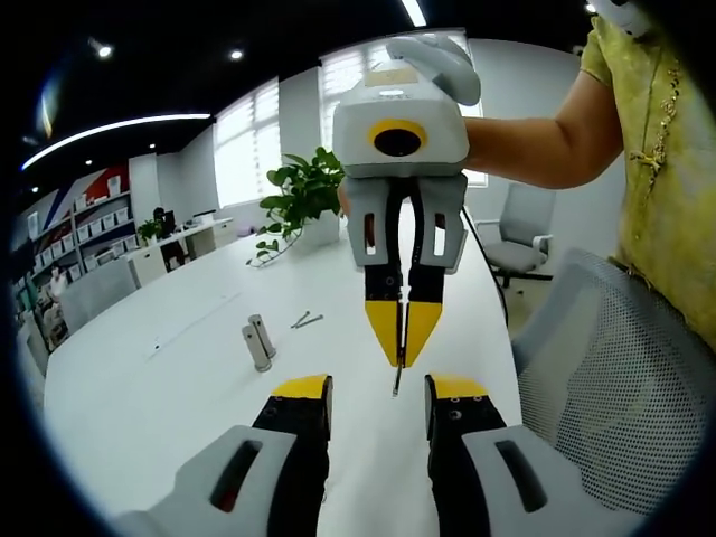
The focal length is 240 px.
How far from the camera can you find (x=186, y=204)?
3687mm

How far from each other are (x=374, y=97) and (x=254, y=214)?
359.3 cm

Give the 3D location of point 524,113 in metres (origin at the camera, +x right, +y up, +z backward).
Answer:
(1.374, 1.472, -1.489)

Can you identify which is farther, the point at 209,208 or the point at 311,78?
the point at 209,208

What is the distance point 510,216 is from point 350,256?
146.5 centimetres

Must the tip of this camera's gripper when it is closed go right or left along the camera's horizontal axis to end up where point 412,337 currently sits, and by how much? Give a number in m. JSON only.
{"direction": "right", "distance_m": 0.019}

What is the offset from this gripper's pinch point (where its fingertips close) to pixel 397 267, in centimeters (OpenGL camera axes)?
(1.1, 6.2, -3.5)

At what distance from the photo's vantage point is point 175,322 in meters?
0.381

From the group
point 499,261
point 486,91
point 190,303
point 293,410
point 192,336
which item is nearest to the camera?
point 293,410

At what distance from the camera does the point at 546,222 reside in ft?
4.289

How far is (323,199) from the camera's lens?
71.7 centimetres

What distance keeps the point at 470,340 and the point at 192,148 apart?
536.1 cm

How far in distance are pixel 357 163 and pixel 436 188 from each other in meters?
0.052

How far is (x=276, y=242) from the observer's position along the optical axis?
664 millimetres

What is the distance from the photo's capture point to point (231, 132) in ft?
9.150

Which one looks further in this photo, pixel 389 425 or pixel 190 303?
pixel 190 303

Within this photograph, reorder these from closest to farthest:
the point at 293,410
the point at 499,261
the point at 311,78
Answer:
the point at 293,410, the point at 499,261, the point at 311,78

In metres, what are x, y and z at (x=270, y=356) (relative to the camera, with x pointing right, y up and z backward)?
(-0.151, -0.120, -0.299)

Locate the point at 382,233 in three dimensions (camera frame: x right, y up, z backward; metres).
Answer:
(0.004, 0.025, -0.147)

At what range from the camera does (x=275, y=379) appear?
0.261m

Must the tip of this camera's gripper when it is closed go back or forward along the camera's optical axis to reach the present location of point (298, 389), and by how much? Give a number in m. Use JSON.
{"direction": "back", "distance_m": 0.026}

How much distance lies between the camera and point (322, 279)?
55.5 centimetres

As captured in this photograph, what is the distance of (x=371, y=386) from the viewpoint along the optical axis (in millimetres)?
250

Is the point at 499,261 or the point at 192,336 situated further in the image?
the point at 499,261

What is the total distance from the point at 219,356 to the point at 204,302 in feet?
0.831

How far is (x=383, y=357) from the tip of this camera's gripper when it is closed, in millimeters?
188

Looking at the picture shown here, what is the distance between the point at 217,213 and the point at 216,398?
4.284 m
